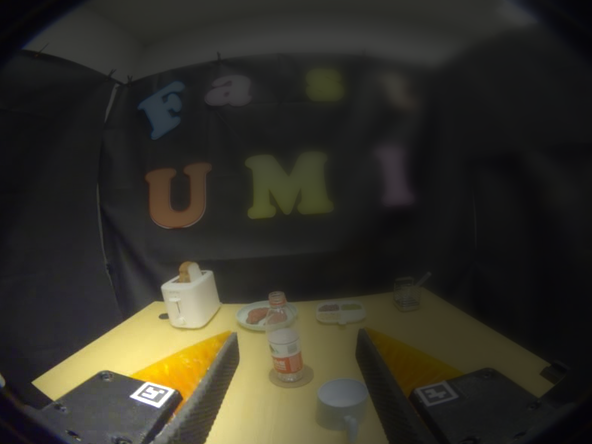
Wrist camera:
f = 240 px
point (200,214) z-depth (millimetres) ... 978
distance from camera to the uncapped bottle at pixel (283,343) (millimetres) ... 389
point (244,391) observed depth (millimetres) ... 360
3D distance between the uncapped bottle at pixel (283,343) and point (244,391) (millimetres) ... 160
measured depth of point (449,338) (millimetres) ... 472
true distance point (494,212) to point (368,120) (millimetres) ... 774
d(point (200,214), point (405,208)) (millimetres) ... 885
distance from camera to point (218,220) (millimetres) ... 980
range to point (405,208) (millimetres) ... 997
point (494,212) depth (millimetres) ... 843
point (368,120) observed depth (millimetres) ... 1007
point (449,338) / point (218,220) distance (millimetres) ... 958
